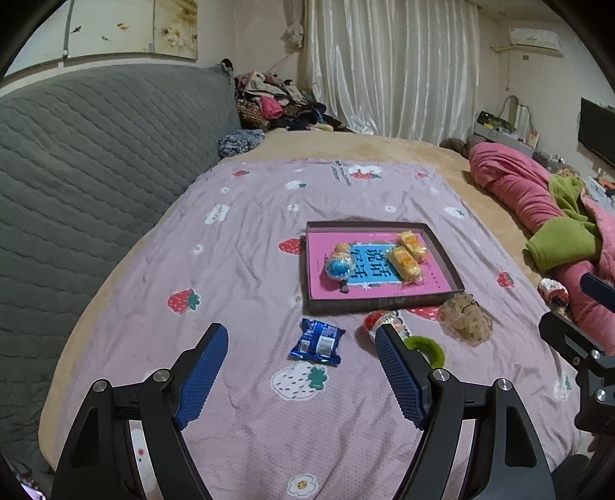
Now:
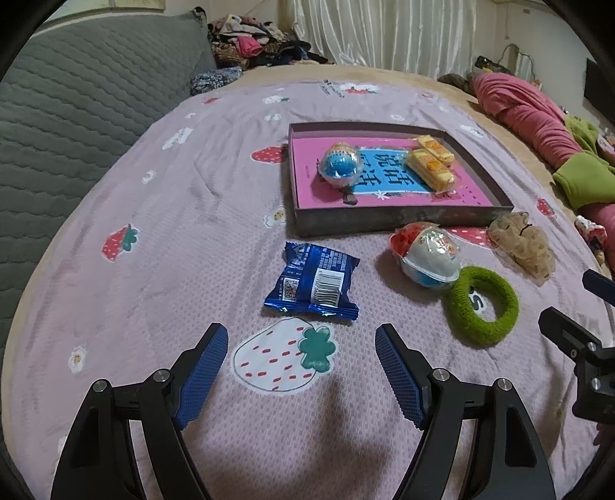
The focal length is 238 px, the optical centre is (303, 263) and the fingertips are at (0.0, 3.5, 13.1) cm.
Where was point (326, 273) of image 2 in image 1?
[325, 338]
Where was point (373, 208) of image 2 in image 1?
[357, 299]
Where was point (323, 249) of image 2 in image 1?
[324, 324]
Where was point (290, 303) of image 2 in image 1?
[304, 353]
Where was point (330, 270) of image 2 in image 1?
[327, 337]
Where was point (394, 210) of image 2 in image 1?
[372, 299]
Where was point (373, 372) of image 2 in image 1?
[346, 392]
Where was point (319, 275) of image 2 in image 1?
[321, 340]
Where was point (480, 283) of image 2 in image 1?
[421, 346]
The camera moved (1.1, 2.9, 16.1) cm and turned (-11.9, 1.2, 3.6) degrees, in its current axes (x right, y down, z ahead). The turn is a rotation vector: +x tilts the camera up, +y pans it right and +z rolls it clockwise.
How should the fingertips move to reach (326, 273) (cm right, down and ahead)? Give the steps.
Match in image 1: (325, 338)
Lens distortion: too large to triangulate
Estimated depth ≈ 18.6 cm
Right of the camera = (x − centre x) × depth ÷ focal length = (326 − 303) × 18.6 ÷ 238 = 1.8 cm
Down from the camera = (y − centre y) × depth ÷ focal length = (273 − 263) × 18.6 ÷ 238 = 0.8 cm
From the fingertips = (right, down, depth) − fingertips = (1.8, 0.8, 18.6) − (0.0, 3.5, 13.1) = (1.8, -2.7, 5.5) cm
Between the fingers? no
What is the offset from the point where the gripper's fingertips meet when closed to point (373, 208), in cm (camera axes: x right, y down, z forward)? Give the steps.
Match in image 1: (357, 299)
Lens distortion: too large to triangulate
Estimated depth ≈ 22.5 cm
Right of the camera ≈ 6.9 cm
Down from the camera ≈ -5.4 cm
From the fingertips = (right, down, depth) − fingertips = (6.9, -5.4, 22.5) − (0.0, 3.5, 13.1) = (6.9, -8.9, 9.4) cm
Between the fingers? no
